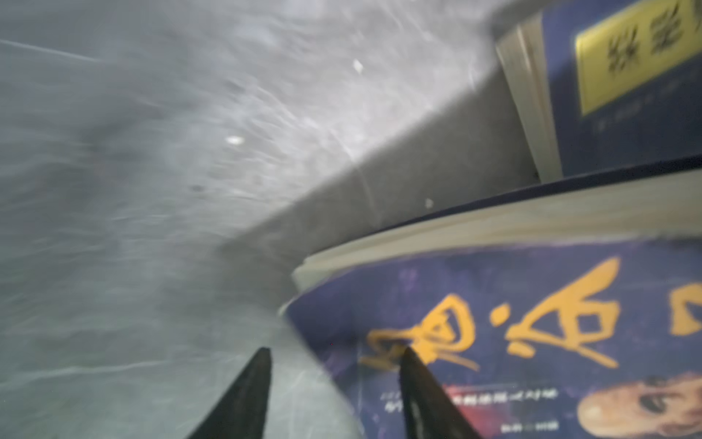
Is pixel 206,168 at less than 5 cm from the camera?
[a] No
[b] Yes
a
How far off is pixel 480,89 from whoever took this picture?
[a] 7 cm
[b] 21 cm
[c] 4 cm
[d] 12 cm
d
How far away from the viewer does pixel 142,323 sit?
[a] 24 cm
[b] 13 cm
b
how far away is pixel 73,46 from the camera in this shot
[a] 25 cm
[b] 12 cm
b
Depth reading at pixel 211,404?
[a] 7 cm
[b] 14 cm
b
Can you estimate how far pixel 206,168 is from pixel 211,404?
[a] 36 cm
[b] 12 cm
[c] 21 cm
b
Distance from pixel 336,235 to pixel 142,323?
[a] 11 cm
[b] 7 cm
a
In this image, is pixel 336,235 over 22 cm away from the camera?
[a] No
[b] Yes
a
